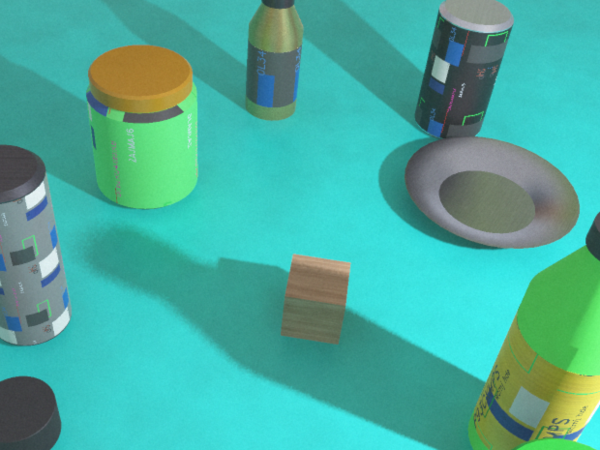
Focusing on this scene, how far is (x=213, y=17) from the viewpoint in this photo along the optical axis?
0.862m

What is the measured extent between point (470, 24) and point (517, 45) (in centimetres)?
26.5

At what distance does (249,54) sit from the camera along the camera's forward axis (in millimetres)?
688

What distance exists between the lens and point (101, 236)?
0.581m

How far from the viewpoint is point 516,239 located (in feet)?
1.980

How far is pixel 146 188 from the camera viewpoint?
1.925 feet

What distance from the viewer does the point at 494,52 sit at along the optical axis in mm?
655

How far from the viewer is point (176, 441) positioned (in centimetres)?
45.5

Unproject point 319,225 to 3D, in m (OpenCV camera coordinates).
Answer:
(0.016, 0.000, 0.614)

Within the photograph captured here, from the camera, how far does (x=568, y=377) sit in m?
0.386

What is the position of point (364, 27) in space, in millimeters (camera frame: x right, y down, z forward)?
(75, -231, 876)

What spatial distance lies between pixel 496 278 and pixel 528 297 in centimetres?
19.7

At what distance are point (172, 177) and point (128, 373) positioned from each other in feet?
0.557

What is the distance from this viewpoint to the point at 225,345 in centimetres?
51.4

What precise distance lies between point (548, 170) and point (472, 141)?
0.237 feet

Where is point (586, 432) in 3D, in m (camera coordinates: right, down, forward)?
(0.188, 0.136, 0.488)

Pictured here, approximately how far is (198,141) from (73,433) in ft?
1.023
